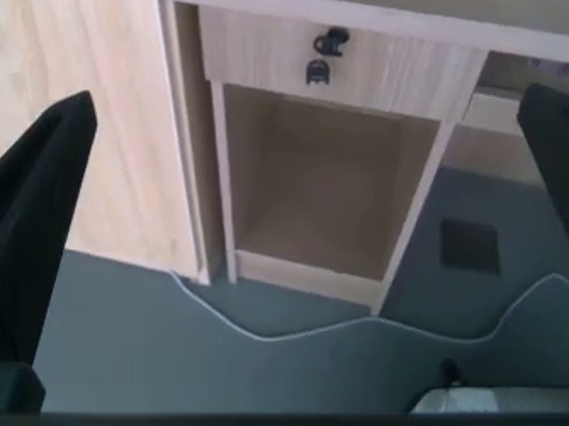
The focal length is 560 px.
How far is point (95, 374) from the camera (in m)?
0.944
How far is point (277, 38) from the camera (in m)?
0.552
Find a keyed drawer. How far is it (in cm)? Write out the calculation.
Location: (398, 75)
Edge pixels: (202, 42), (472, 87)
Size in the image = sqrt((472 - 202)**2 + (87 - 42)**2) = 274 px
Real size ~ 27.8 cm
Depth = focal length * real size / size in the image = 560 * 27.8 / 274 = 56.8 cm
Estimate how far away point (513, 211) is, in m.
1.124
